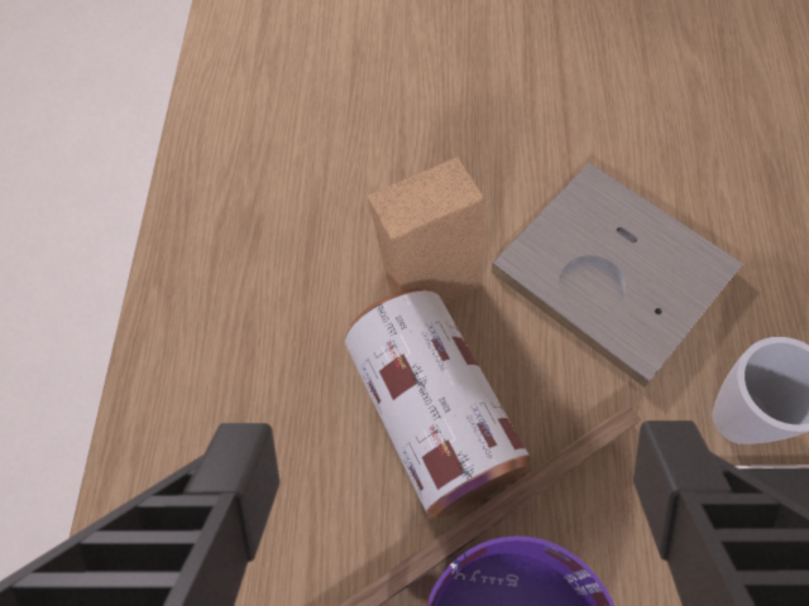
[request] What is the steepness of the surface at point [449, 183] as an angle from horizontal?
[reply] 0°
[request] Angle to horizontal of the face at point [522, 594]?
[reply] 0°
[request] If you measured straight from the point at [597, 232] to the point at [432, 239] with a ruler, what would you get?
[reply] 145mm
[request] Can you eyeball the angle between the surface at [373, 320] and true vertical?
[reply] 67°
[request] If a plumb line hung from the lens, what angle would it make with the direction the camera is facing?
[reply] 25°
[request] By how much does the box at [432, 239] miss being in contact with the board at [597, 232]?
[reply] 12mm
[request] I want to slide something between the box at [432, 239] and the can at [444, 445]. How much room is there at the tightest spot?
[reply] 5mm
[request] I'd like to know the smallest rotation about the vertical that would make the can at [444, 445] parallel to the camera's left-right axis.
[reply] 64°
